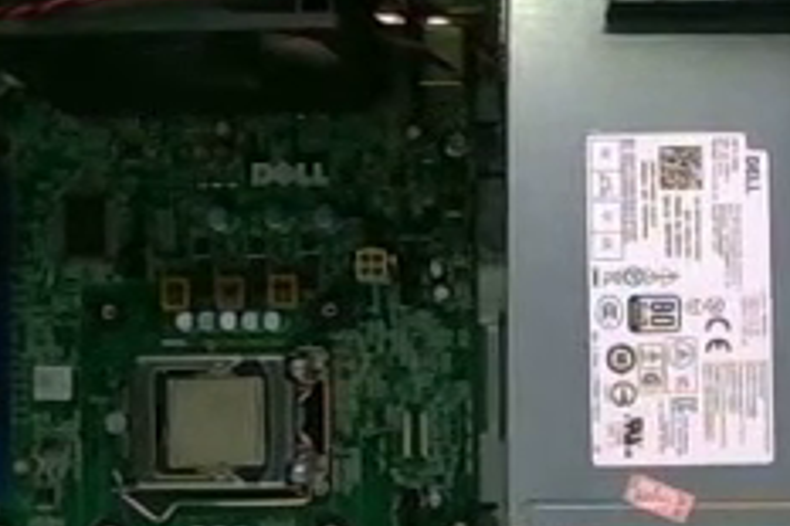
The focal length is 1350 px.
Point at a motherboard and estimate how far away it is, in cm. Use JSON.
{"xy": [127, 361], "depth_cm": 45.3}
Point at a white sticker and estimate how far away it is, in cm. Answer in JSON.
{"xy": [676, 252], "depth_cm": 31.2}
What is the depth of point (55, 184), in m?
0.46
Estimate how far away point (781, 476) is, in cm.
31.1
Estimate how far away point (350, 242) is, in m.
0.45
